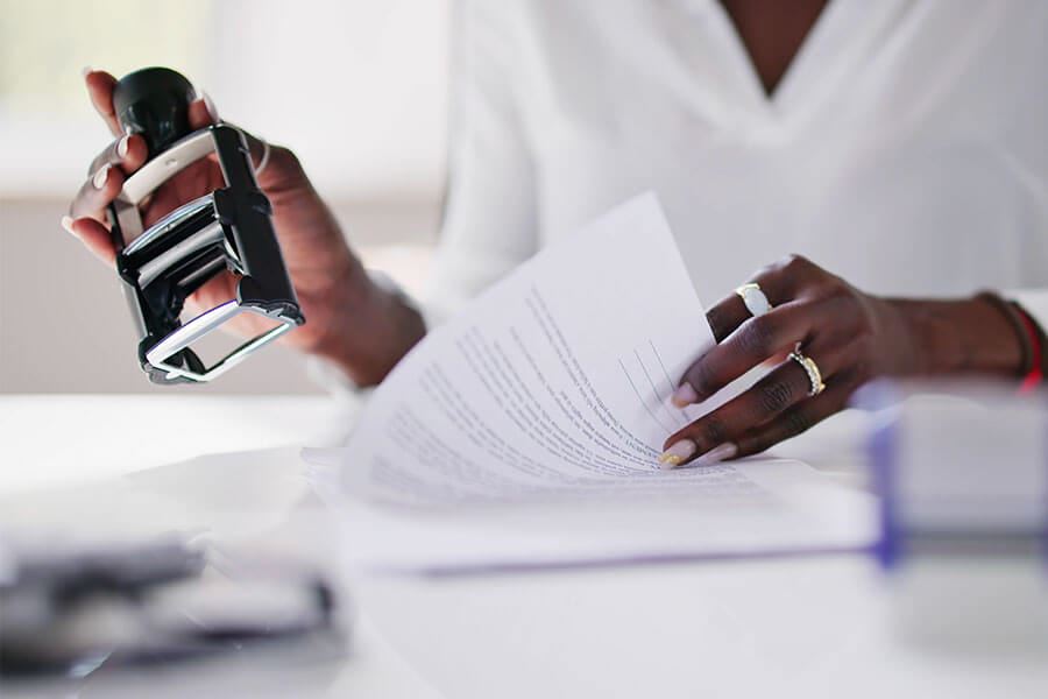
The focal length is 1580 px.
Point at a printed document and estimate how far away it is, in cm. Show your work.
Location: (567, 423)
Endpoints: (311, 451), (865, 502)
Size in pixels = √((865 − 311)² + (502 − 451)²) = 556 px
Physical size ≈ 24.4 cm
Depth = focal length × physical size / size in pixels = 1580 × 24.4 / 556 = 69.3 cm
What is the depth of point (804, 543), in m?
0.628
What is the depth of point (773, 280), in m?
0.823
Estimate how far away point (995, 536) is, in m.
0.606
